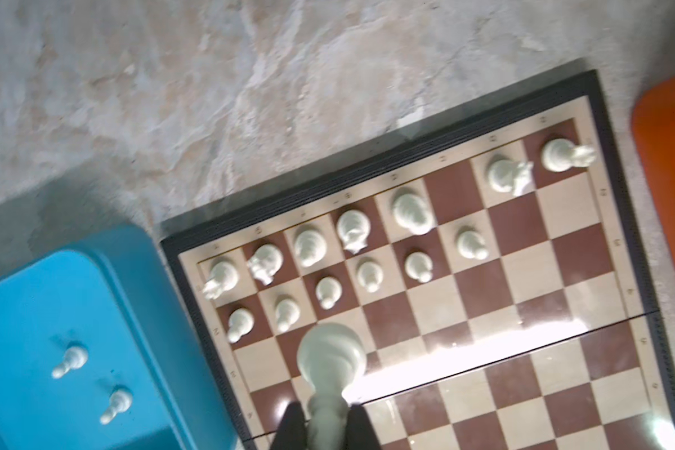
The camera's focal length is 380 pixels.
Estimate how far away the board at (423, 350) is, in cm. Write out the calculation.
True size ≈ 28.4 cm
Endpoints: (227, 403), (652, 290)
Size in the image = sqrt((652 - 227)^2 + (403 - 290)^2) = 440 px
Distance = focal length * true size / size in the image = 380 * 28.4 / 440 = 24.5 cm
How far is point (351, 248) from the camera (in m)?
0.243
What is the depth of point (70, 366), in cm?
27.4
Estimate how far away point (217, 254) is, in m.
0.251
